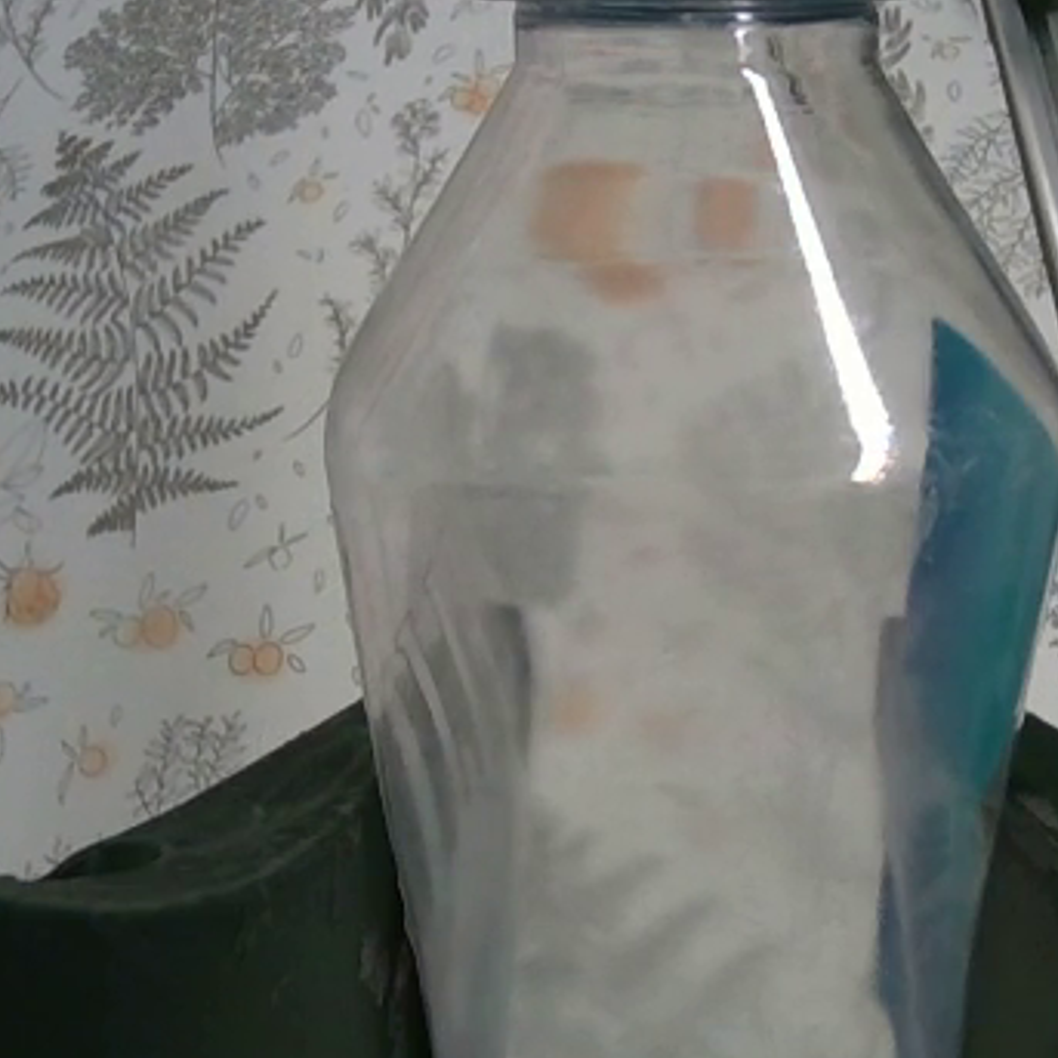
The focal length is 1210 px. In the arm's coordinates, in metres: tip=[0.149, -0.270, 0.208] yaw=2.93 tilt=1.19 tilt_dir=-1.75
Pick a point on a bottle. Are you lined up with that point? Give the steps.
Bottle: pixel (698, 433)
Where the gripper would land, going straight down: (701, 635)
Gap right in the image ≈ 0.007 m
Gap up in the image ≈ -0.004 m
Image right, in the arm's axes = (cos(yaw), sin(yaw)) = (cos(2.93), sin(2.93)) = (-0.978, 0.210)
Image up, in the arm's axes = (-sin(yaw), cos(yaw)) = (-0.210, -0.978)
Move = gap right * image right + gap up * image up = 0.007 * (-0.978, 0.210) + (-0.004) * (-0.210, -0.978) = (-0.006, 0.005) m
Goal = tip + move = (0.149, -0.270) + (-0.006, 0.005) = (0.143, -0.265) m
Length of the move = sqrt((-0.006)^2 + 0.005^2) = 0.008 m
Lined up (within 0.02 m)? 0.008 < 0.02, so yes
